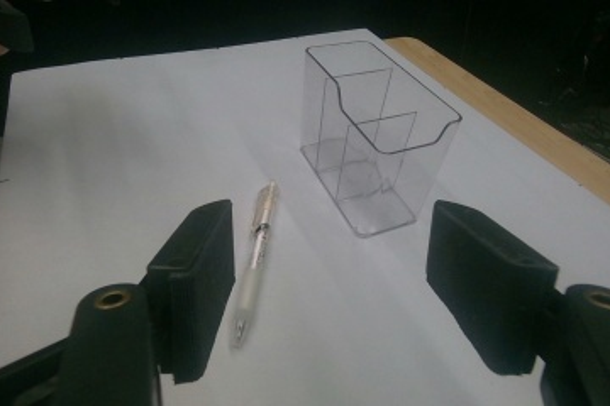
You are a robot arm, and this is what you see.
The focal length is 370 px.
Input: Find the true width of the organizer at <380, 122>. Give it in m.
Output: 0.129 metres
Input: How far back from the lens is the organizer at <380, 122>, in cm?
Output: 27.2 centimetres
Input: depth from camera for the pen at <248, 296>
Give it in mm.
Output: 253 millimetres
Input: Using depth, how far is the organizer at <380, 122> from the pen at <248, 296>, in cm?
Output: 15.8 centimetres
